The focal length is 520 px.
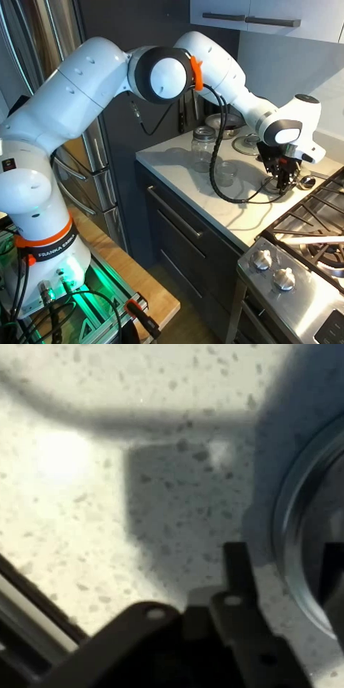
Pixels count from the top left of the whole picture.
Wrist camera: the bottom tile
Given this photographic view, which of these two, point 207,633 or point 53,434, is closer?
point 207,633

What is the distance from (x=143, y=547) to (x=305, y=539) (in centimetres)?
5.4

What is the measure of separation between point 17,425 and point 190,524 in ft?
0.202

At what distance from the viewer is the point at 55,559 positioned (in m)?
0.175

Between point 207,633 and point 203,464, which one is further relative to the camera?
point 203,464

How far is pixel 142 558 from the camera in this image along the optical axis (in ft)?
0.578

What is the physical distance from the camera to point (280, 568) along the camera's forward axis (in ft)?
0.574

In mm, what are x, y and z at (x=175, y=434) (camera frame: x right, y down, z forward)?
(1, -25, 162)

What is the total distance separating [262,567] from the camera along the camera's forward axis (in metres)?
0.179

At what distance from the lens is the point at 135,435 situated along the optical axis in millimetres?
162

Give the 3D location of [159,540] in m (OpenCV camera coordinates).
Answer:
(-0.004, 0.008, 0.174)

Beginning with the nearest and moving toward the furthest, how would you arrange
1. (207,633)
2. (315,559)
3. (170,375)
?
(207,633) → (170,375) → (315,559)

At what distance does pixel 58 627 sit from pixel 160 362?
0.306 feet

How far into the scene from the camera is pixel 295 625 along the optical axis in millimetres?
186

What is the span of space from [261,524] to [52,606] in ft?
0.251

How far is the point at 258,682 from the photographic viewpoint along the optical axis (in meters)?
0.090

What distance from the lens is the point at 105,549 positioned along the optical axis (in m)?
0.175
